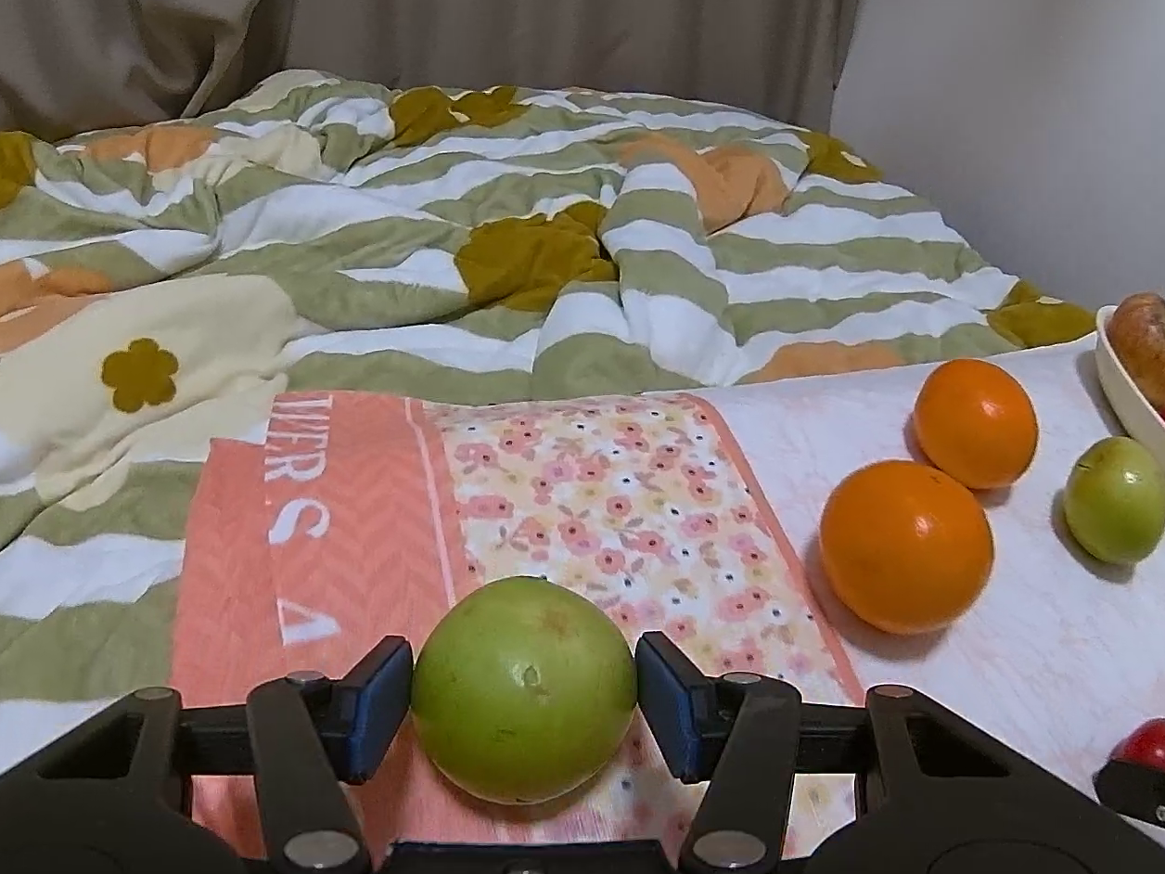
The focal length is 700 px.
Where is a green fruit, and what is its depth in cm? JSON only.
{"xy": [525, 678], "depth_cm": 13.4}
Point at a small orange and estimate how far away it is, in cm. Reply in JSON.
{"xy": [906, 540], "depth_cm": 17.7}
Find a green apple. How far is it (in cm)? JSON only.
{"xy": [1118, 502], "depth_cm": 20.5}
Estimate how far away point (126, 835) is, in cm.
5.7
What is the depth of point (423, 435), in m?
0.245
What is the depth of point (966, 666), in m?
0.196
